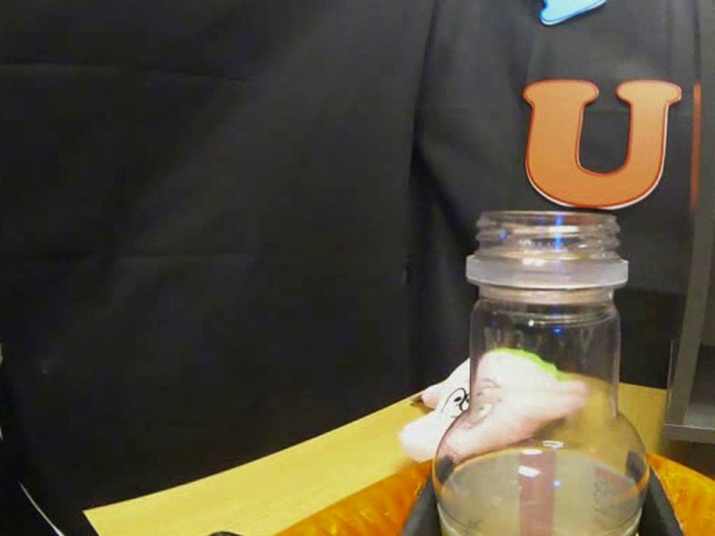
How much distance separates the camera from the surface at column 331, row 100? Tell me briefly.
Depth: 823mm.
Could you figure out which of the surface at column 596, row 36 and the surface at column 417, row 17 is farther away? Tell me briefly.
the surface at column 417, row 17
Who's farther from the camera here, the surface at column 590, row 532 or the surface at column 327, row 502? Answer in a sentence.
My answer is the surface at column 327, row 502.
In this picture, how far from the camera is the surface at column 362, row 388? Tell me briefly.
Close to 931mm.
